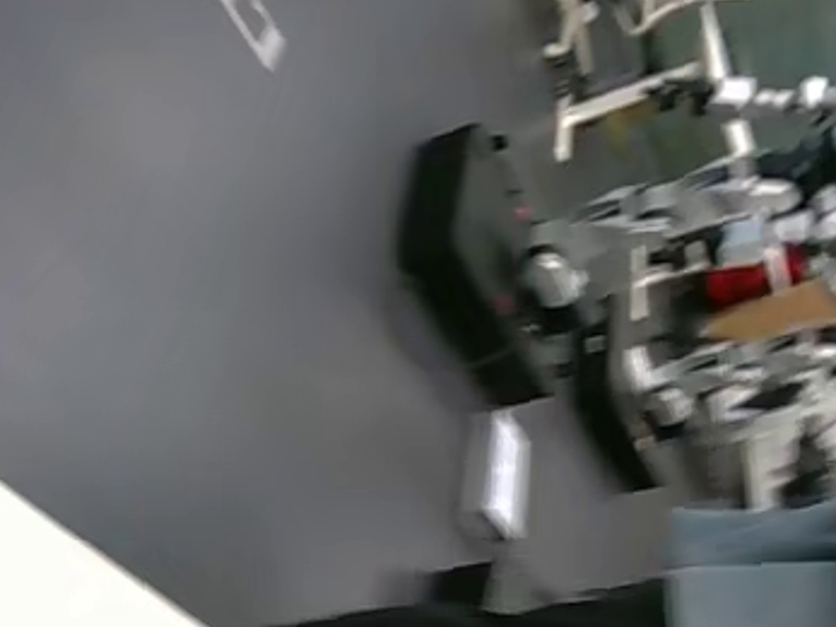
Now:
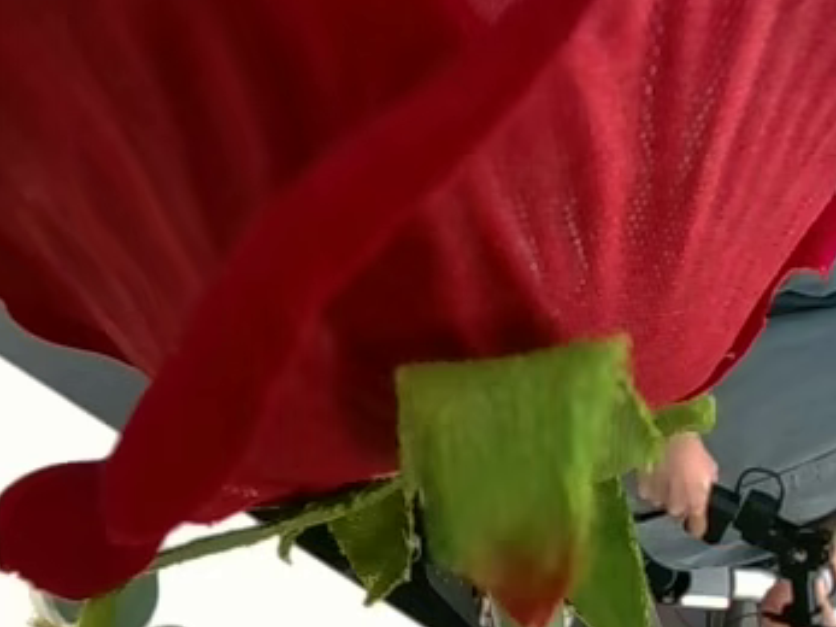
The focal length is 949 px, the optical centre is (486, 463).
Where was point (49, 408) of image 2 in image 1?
out of view
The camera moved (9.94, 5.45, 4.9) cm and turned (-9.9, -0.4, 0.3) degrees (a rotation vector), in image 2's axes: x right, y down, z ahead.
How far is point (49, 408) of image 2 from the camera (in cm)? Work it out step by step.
Same point in image 1: out of view, so can't triangulate
Depth by eye ≈ 54.7 cm
